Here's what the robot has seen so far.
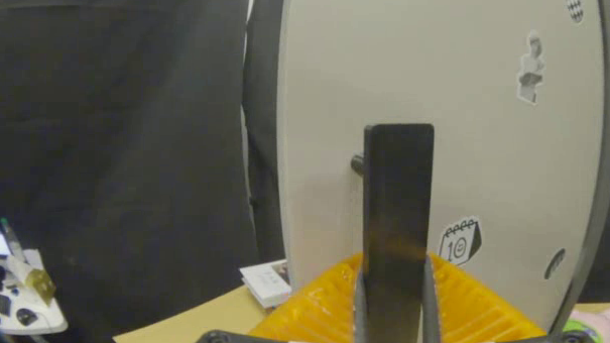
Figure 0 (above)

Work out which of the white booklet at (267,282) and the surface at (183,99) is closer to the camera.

white booklet at (267,282)

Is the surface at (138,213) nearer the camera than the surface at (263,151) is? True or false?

true

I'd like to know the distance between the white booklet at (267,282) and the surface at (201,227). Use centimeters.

48.9

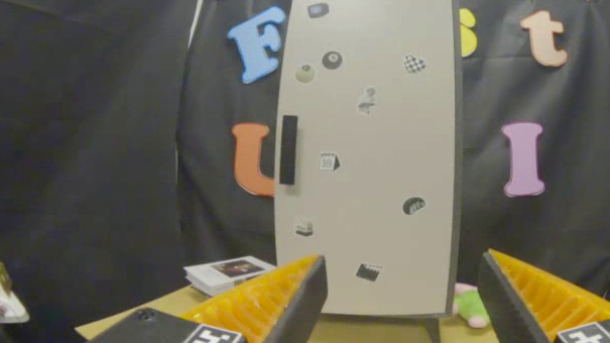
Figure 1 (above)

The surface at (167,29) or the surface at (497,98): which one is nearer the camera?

surface at (497,98)

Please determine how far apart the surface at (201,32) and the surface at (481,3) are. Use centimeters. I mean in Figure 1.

123.6

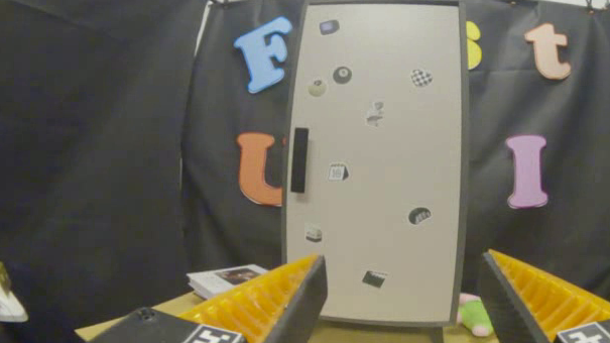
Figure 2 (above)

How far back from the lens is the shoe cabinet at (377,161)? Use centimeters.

63.2

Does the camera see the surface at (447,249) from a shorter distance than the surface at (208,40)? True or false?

true

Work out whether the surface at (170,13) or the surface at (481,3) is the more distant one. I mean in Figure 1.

surface at (170,13)

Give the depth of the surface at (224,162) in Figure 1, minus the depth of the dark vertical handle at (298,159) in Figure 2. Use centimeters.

62.0

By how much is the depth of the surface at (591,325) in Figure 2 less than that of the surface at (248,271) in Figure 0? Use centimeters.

77.5

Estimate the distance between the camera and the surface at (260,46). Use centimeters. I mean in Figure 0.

113.3

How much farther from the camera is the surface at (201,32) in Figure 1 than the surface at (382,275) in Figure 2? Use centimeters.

70.8

